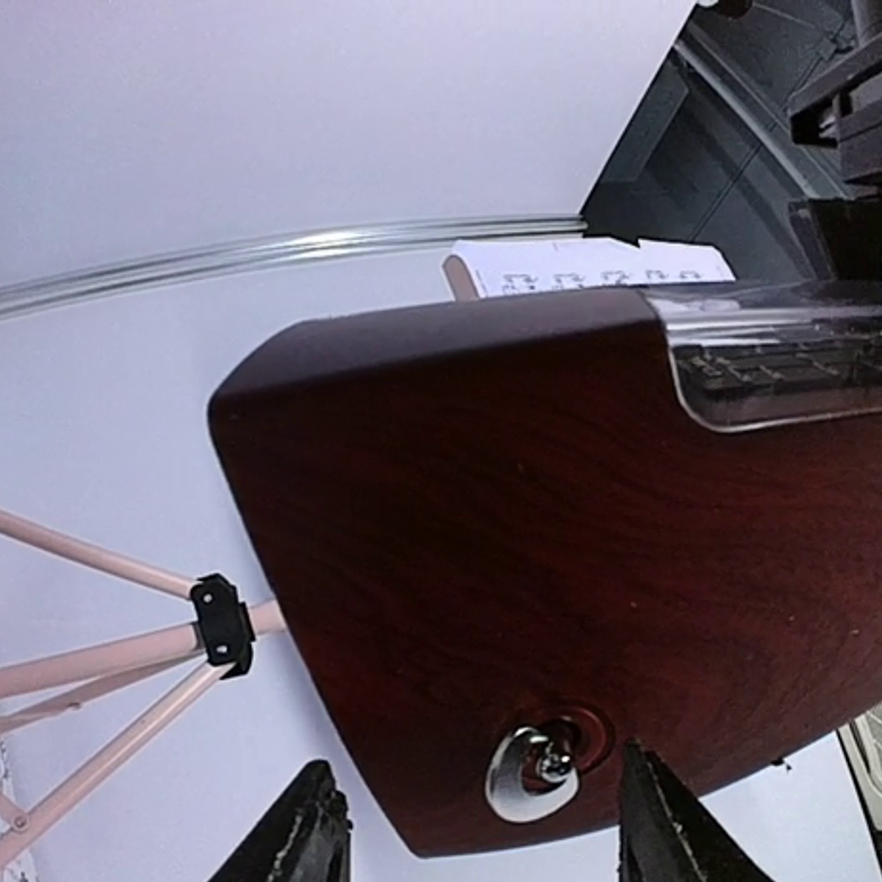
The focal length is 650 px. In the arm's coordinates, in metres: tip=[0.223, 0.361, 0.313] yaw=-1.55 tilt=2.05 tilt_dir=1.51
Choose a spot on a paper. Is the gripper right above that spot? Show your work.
Paper: pixel (501, 267)
Where the gripper would land: (482, 785)
Gap right in the picture ≈ -0.352 m, after correcting for the viewing angle (in raw pixels, the point is right of the landing spot)
Gap up in the picture ≈ 0.015 m
Picture right, in the arm's axes = (cos(yaw), sin(yaw)) = (cos(-1.55), sin(-1.55)) = (0.021, -1.000)
Picture up, in the arm's axes = (-sin(yaw), cos(yaw)) = (1.000, 0.021)
Move = gap right * picture right + gap up * picture up = -0.352 * (0.021, -1.000) + 0.015 * (1.000, 0.021) = (0.008, 0.352) m
New position = tip + move = (0.223, 0.361) + (0.008, 0.352) = (0.231, 0.713) m
Length of the move = sqrt(0.008^2 + 0.352^2) = 0.352 m
Lined up (within 0.02 m)? 0.352 >= 0.02, so no
